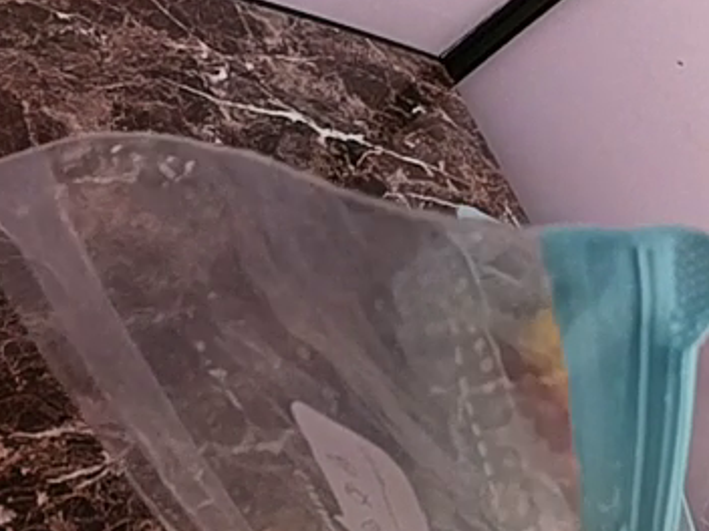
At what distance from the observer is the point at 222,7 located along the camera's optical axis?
0.549 metres

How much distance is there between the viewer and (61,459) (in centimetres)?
28.1

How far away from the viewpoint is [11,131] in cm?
34.9

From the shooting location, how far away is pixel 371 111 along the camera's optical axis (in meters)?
0.623

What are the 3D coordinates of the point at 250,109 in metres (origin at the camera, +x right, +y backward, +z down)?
(-0.078, -0.505, -0.116)

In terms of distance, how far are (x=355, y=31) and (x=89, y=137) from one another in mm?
425

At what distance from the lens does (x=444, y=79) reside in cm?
78.0

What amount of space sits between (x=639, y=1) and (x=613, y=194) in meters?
0.234

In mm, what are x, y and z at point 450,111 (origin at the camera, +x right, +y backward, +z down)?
(103, -746, -170)

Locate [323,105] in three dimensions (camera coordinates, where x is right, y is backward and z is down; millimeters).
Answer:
(-28, -572, -134)

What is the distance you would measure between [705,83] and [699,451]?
1.354ft

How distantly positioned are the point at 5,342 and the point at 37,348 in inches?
0.65

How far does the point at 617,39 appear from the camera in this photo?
2.426 ft

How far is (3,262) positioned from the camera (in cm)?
31.1

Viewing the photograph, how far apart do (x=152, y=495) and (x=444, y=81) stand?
1.998 ft

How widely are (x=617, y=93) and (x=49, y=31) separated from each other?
60.6cm

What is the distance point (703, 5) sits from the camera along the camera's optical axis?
0.666 m

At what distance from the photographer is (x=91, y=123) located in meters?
0.393
